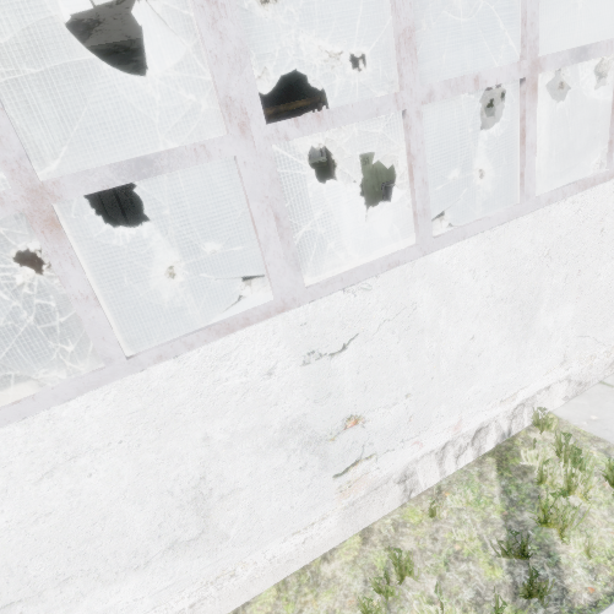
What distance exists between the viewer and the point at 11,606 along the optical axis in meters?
2.64

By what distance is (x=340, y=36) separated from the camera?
51.1 ft

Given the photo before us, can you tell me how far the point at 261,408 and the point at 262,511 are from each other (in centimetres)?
107

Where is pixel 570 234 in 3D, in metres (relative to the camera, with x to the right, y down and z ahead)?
(2.81, -0.75, 4.38)

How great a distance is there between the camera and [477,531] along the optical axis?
12.1 ft

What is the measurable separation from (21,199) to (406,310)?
9.71ft

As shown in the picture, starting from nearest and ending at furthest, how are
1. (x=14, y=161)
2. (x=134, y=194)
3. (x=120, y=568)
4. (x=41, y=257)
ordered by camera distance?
1. (x=14, y=161)
2. (x=120, y=568)
3. (x=41, y=257)
4. (x=134, y=194)

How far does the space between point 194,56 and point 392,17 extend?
12166mm

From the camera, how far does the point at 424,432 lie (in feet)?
13.7

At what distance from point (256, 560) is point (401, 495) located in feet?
5.63

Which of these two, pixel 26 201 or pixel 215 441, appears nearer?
pixel 26 201

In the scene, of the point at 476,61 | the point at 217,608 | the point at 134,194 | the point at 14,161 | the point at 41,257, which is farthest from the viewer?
the point at 134,194

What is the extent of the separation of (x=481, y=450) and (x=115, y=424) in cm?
411

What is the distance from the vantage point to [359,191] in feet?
41.4

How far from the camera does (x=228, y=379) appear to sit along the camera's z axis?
299cm

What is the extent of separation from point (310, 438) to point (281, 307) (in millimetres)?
1284

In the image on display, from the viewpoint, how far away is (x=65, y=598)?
9.22ft

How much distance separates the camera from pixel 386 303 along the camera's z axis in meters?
3.50

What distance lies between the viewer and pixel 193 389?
2879 millimetres

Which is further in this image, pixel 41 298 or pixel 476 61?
pixel 476 61

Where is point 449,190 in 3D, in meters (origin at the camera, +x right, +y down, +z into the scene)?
(4.63, -3.76, 13.41)

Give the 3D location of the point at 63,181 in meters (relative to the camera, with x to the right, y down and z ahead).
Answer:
(-1.41, -0.71, 2.27)

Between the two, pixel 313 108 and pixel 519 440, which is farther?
pixel 313 108
